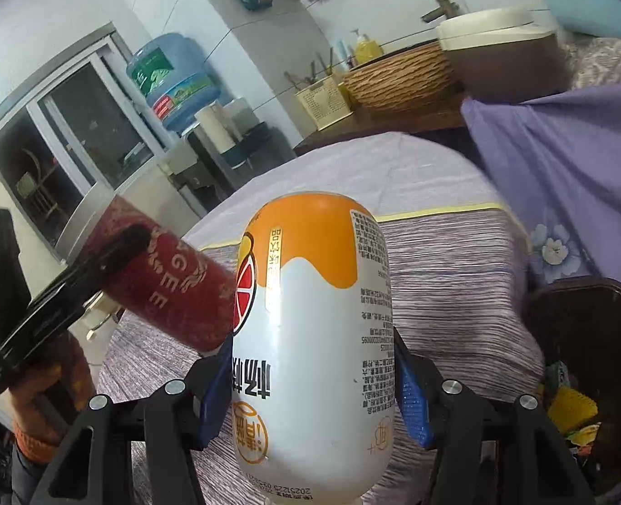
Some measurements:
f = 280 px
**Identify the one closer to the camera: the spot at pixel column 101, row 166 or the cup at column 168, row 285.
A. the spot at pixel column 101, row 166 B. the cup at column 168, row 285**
B

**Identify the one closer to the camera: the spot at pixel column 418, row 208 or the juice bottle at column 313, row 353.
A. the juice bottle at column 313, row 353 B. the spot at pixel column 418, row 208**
A

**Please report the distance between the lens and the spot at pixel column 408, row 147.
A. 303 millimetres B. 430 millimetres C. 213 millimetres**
B

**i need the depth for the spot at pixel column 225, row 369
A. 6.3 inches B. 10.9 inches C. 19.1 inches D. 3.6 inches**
D

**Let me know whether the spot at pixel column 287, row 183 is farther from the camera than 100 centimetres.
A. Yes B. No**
B

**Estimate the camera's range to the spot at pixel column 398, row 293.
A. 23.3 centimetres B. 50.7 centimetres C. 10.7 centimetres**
A

